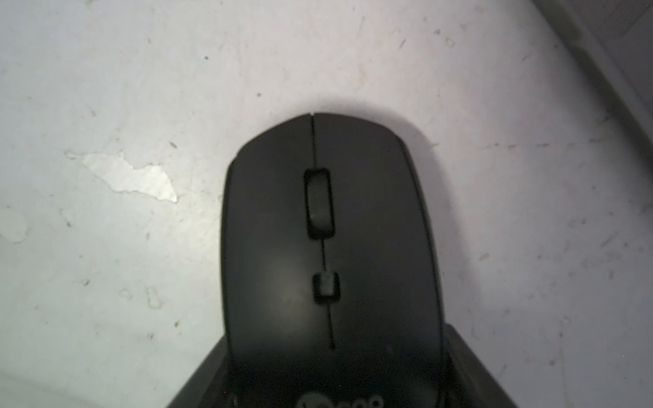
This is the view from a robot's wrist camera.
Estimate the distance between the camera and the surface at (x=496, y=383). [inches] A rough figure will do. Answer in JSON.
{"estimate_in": 3}
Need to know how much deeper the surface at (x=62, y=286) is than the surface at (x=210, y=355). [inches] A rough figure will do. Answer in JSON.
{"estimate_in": 1}
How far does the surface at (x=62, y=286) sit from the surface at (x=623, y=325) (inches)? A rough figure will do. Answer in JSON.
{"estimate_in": 8}
